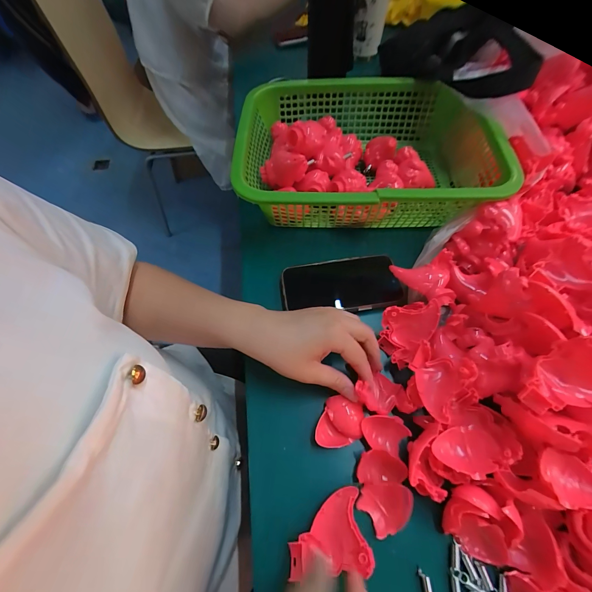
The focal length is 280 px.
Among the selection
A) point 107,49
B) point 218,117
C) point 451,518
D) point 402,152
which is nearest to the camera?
point 451,518

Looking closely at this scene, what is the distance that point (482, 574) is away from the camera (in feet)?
0.756

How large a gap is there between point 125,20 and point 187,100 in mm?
1069

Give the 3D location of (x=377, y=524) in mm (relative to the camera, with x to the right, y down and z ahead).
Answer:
(71, 197, 246)

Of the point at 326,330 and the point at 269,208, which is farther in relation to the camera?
the point at 269,208

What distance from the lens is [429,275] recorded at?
31.7 centimetres

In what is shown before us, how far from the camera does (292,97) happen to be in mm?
457

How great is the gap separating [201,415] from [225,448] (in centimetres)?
9.3

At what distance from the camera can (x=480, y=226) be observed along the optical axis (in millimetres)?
335

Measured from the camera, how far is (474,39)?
1.371 feet

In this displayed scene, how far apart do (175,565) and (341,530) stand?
0.431 feet

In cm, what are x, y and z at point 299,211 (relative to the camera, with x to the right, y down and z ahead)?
(0.4, -11.2, 37.7)

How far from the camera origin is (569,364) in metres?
0.226

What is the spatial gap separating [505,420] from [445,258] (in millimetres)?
184

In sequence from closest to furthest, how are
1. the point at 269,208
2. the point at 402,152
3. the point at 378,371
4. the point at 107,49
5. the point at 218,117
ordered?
1. the point at 378,371
2. the point at 269,208
3. the point at 402,152
4. the point at 218,117
5. the point at 107,49

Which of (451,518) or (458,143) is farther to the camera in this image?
(458,143)

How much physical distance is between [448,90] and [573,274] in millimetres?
313

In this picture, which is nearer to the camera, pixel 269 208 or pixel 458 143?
pixel 269 208

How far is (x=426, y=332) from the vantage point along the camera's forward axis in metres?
0.305

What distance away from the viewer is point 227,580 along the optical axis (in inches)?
13.52

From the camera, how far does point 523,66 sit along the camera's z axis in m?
0.353

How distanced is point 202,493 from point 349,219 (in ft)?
1.114

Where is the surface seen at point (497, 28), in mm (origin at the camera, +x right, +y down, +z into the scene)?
(290, -384, 409)
